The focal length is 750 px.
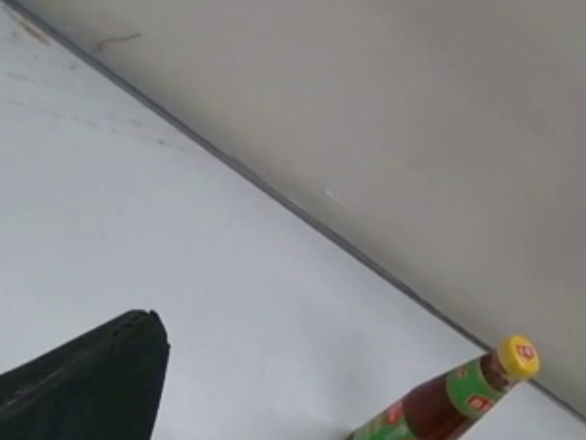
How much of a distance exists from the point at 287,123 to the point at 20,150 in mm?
243

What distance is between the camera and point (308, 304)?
2.307ft

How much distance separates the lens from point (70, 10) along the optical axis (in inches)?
28.76

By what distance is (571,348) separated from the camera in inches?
32.91

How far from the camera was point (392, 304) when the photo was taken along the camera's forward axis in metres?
0.775

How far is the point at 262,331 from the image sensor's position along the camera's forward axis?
2.131 ft

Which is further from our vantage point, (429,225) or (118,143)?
(429,225)

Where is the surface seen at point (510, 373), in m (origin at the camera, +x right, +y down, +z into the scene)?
(0.152, 0.108, 0.509)

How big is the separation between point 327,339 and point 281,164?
0.626 feet

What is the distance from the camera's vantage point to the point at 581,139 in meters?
0.682

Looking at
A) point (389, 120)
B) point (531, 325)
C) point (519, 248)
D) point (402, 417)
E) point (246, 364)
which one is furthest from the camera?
point (531, 325)

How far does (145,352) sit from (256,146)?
0.637m

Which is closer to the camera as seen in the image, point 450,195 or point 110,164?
point 110,164

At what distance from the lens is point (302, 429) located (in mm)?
609

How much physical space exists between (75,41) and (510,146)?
422 mm

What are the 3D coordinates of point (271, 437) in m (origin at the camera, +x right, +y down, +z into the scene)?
(-0.015, 0.169, 0.588)

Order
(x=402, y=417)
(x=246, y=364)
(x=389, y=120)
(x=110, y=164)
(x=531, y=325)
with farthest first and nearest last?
1. (x=531, y=325)
2. (x=389, y=120)
3. (x=110, y=164)
4. (x=246, y=364)
5. (x=402, y=417)

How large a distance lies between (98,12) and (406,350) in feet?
1.414

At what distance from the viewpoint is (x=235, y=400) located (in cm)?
59.0

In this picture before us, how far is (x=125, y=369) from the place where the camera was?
0.433ft

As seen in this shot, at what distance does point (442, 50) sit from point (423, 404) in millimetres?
312

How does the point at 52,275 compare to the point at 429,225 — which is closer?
the point at 52,275

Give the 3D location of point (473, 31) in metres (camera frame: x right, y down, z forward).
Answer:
(0.159, -0.165, 0.648)
